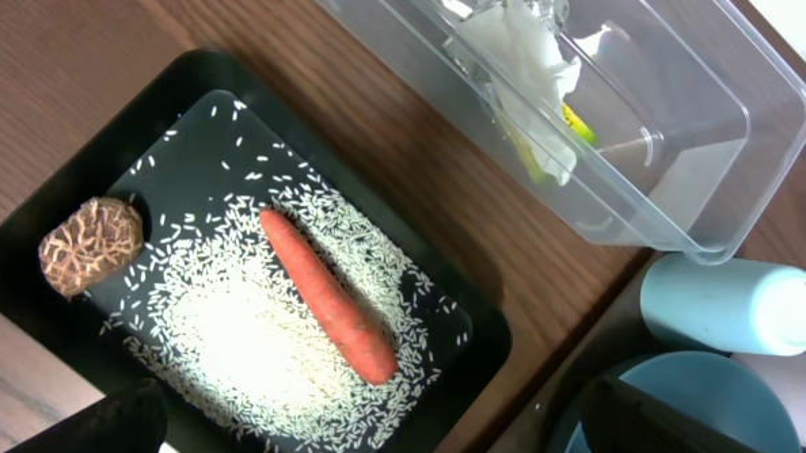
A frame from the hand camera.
If the gripper moves 10 cm in the direction it points, is it still short of the black tray at pixel (60, 320), or not? Return a boolean.
true
Determine the left-right offset of the black tray at pixel (60, 320) from the fingertips. (Unit: centimetres) Use signs: + is left.
+18.9
